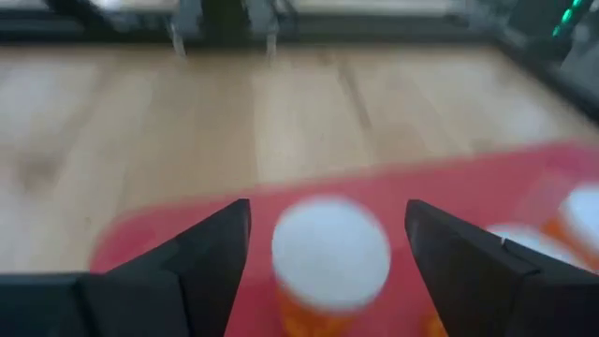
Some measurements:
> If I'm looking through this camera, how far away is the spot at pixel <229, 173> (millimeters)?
222 mm
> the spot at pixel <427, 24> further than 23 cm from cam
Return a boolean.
True
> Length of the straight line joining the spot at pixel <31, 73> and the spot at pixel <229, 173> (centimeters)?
24.8 cm
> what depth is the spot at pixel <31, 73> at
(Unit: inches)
11.6 in
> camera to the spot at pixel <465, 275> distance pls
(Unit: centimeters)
7.1 cm
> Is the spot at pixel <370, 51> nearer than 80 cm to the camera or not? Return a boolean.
True
